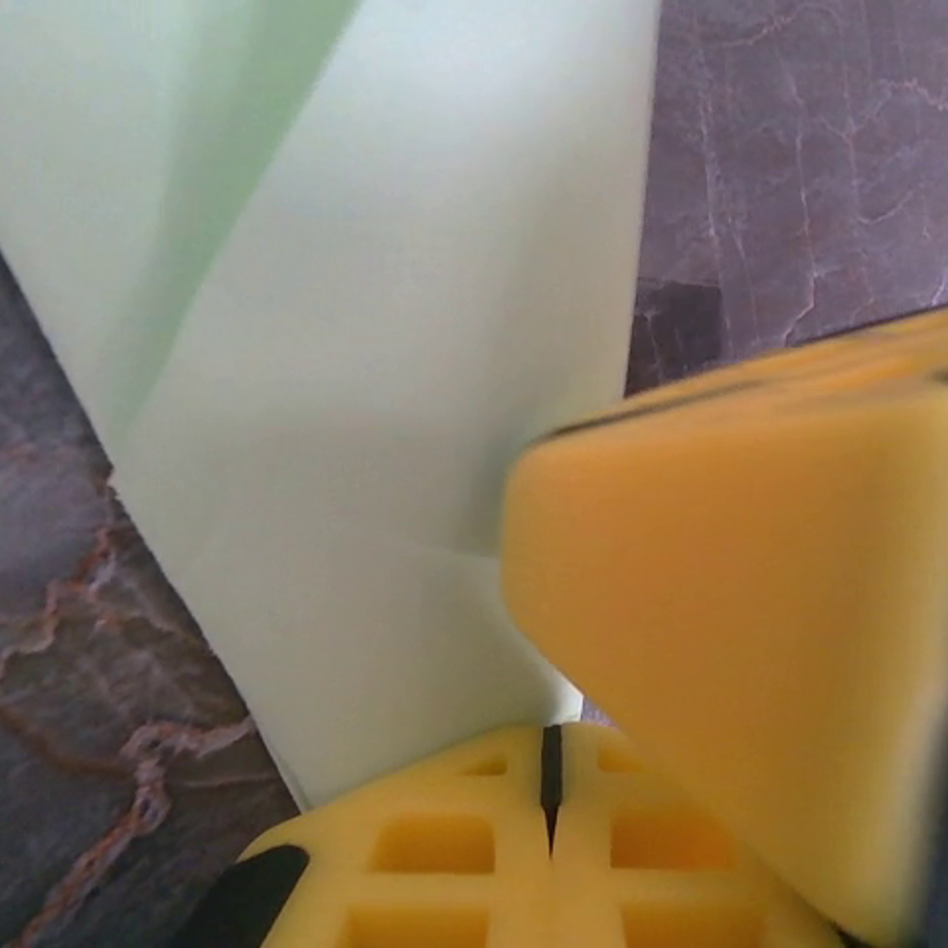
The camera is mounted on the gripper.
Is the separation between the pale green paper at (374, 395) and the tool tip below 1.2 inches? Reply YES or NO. NO
